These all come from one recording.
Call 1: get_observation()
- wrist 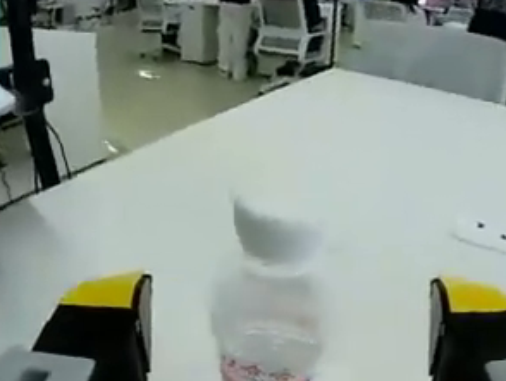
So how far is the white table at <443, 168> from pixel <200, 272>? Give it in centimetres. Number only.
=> 37.9
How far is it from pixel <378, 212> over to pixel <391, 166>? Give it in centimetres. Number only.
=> 12.5
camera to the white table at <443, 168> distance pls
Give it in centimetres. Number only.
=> 48.7
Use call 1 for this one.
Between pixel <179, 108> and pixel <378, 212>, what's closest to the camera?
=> pixel <378, 212>
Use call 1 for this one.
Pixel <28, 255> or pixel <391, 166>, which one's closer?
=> pixel <28, 255>
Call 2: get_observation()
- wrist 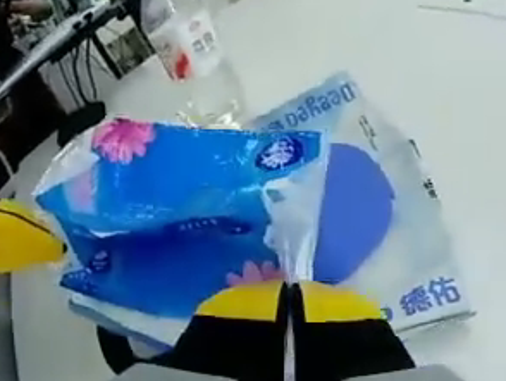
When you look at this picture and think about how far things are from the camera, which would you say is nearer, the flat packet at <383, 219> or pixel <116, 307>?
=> pixel <116, 307>
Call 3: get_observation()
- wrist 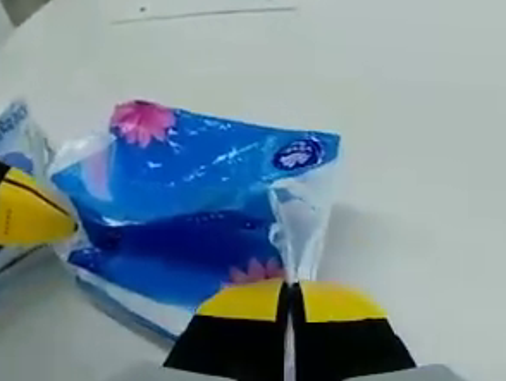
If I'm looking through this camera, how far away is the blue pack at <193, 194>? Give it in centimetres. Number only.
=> 15.8
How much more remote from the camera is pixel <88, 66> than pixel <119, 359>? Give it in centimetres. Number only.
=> 21.2
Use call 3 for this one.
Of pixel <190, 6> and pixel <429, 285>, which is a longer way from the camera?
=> pixel <190, 6>
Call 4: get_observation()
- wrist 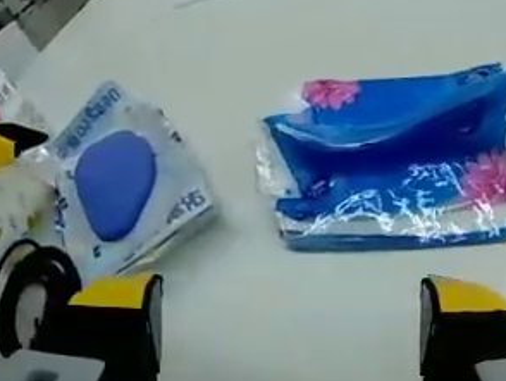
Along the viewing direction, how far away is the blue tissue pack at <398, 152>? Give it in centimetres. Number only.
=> 16.7
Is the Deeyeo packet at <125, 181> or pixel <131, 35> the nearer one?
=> Deeyeo packet at <125, 181>
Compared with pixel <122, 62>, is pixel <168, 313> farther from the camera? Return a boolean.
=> false
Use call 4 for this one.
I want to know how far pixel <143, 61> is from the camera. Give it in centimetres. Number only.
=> 38.8
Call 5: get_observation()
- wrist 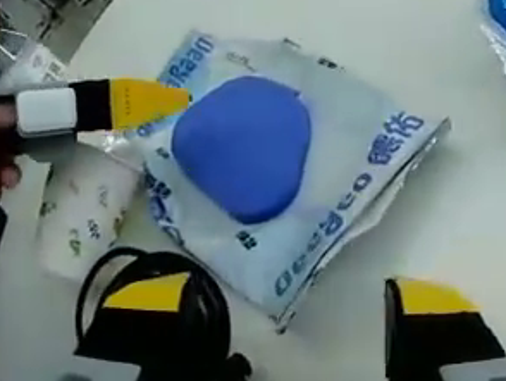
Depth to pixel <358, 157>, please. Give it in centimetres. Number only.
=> 14.9
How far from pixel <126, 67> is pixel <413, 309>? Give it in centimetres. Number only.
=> 41.1
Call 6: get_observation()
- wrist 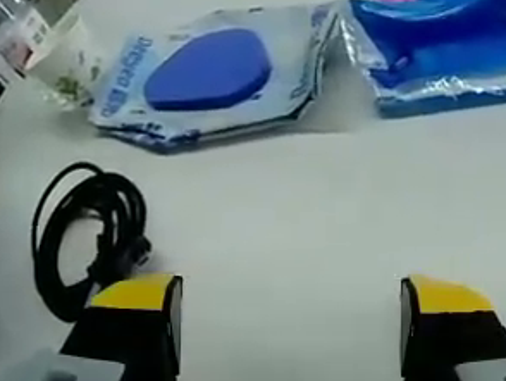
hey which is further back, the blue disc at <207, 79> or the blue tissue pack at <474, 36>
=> blue disc
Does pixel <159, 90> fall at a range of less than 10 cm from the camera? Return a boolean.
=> false
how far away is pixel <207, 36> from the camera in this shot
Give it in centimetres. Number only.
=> 27.4
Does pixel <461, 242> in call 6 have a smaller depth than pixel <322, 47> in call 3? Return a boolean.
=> true
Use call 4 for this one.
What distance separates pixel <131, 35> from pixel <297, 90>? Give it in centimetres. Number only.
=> 33.0
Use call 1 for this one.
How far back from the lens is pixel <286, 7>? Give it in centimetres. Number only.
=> 259.1
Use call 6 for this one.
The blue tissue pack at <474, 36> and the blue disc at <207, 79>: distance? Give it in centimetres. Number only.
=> 17.8
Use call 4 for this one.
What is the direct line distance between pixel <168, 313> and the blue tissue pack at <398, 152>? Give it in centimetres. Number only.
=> 15.2
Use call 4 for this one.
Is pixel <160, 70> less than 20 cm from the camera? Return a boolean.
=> false
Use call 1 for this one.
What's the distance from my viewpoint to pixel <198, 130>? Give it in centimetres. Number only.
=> 60.8
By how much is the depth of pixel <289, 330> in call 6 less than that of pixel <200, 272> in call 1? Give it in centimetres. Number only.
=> 18.1
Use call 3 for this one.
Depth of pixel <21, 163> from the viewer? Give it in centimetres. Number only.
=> 27.6
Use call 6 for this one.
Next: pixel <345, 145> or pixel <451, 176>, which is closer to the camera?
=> pixel <451, 176>
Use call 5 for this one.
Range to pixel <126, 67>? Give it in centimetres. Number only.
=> 40.2
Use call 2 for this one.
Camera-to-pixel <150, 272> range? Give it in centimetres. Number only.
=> 15.9
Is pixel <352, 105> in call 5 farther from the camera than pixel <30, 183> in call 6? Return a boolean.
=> false
